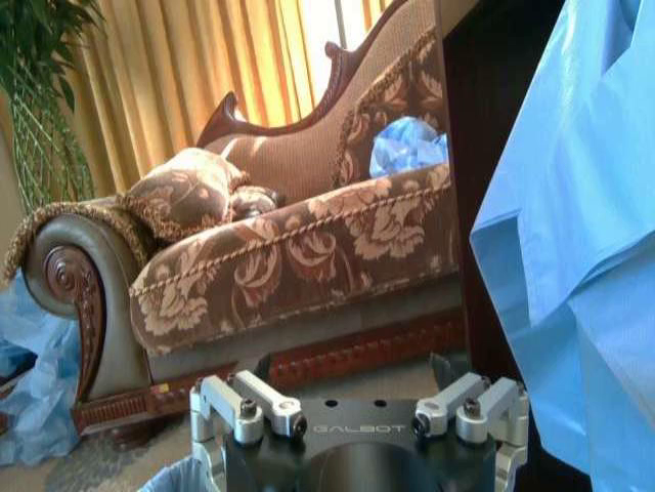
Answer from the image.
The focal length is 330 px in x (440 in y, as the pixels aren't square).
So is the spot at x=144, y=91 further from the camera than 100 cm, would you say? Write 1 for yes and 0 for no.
1
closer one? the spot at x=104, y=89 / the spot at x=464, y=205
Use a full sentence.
In the depth comparison of the spot at x=104, y=89 and the spot at x=464, y=205, the closer one is the spot at x=464, y=205.
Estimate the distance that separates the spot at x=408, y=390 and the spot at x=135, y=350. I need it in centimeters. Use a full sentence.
In the real scene, the spot at x=408, y=390 and the spot at x=135, y=350 are separated by 83.6 cm, point to point.
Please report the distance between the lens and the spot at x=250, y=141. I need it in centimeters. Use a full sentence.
Seen from the camera, the spot at x=250, y=141 lies at a depth of 177.0 cm.
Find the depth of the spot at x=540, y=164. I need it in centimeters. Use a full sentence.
The camera sees the spot at x=540, y=164 at a depth of 20.7 cm.
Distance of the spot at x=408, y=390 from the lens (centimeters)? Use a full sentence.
Relative to the camera, the spot at x=408, y=390 sits at a depth of 99.9 cm.
